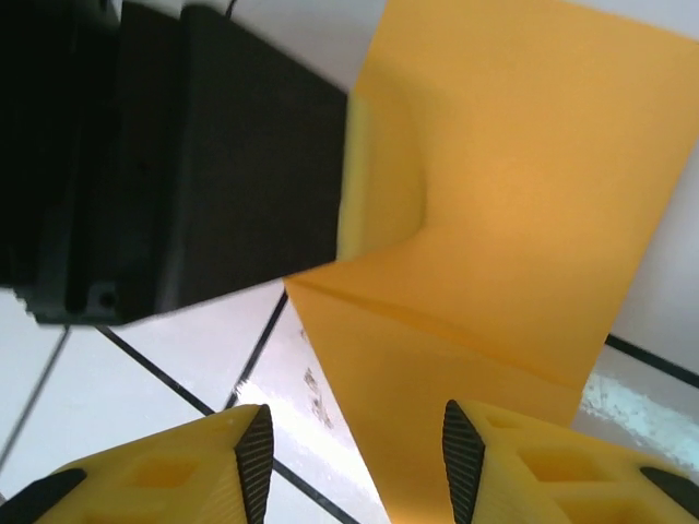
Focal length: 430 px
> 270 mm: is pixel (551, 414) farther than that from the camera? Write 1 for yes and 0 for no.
0
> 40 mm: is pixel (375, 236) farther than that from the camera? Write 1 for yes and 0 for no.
1
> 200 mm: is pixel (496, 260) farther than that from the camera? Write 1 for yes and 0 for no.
0
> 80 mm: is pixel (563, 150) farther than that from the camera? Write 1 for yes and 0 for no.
1
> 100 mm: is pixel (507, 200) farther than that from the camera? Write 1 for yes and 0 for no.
1
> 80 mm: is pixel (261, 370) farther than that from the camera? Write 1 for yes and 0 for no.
1
